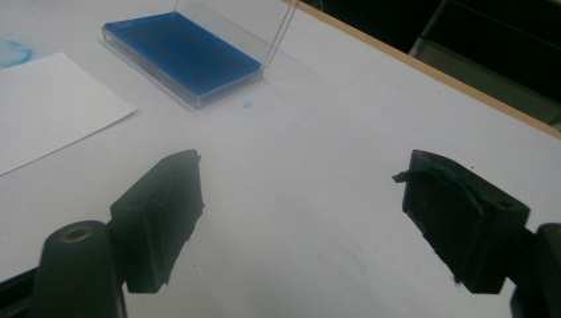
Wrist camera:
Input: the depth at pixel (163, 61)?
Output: 256mm
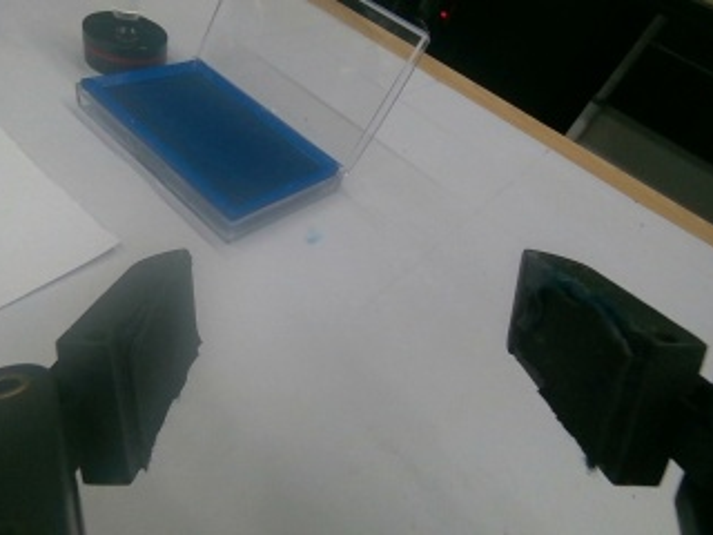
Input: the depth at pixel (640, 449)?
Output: 73mm
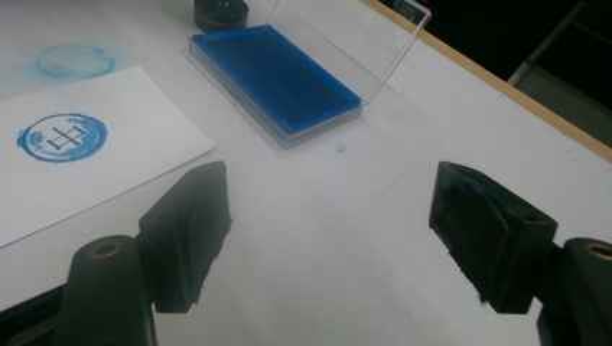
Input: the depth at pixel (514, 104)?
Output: 376mm
